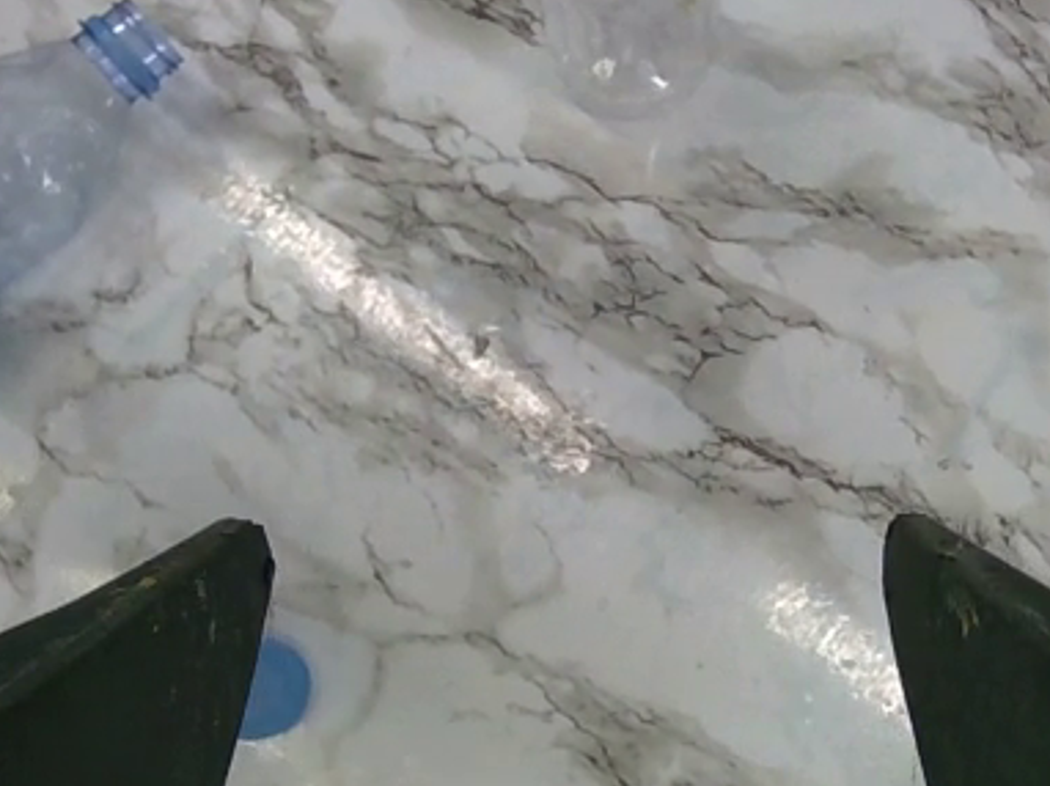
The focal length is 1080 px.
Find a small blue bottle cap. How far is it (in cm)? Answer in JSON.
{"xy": [281, 696], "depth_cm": 36.0}
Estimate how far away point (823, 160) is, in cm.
39.2
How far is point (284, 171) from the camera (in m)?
0.400
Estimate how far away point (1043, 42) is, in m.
0.398
